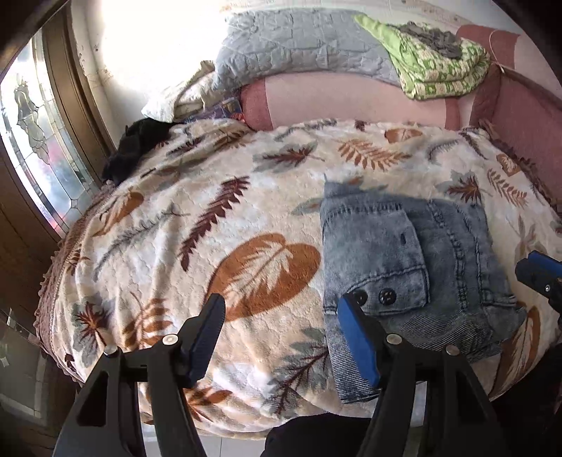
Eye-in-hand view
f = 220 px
Operator: What's the distance from my viewpoint to the spot at pixel (268, 143)? I need it in centimeters. Format: JSON
Robot: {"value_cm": 51.6}
Operator: Range to the spot at pixel (410, 244)? I need it in centimeters. Format: JSON
Robot: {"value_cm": 16.3}
Operator: Between the leaf-print bed seen at (211, 197) and the folded denim pants seen at (404, 253), which is at greater depth? Format: JSON
Robot: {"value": "leaf-print bed"}
